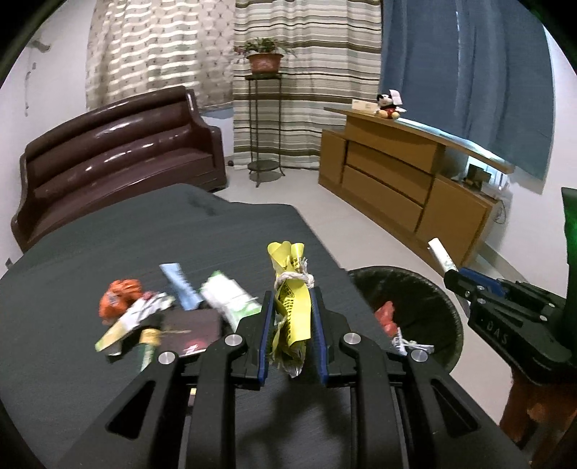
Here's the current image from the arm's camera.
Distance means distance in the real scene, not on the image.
(1) How far from the spot at pixel (204, 257) is the spot at pixel (269, 283)?
Solution: Approx. 92 millimeters
(2) In three-dimensional space, how far apart are the spot at pixel (469, 288) and the spot at pixel (176, 151)?
Solution: Approx. 2013 millimeters
(3) How far is the spot at pixel (226, 276) from me, looking through this camera?
Solution: Approx. 231 millimeters
(4) From the viewpoint of this shot, is the spot at pixel (396, 80) under 2000 millimeters away? Return a boolean.
Solution: True
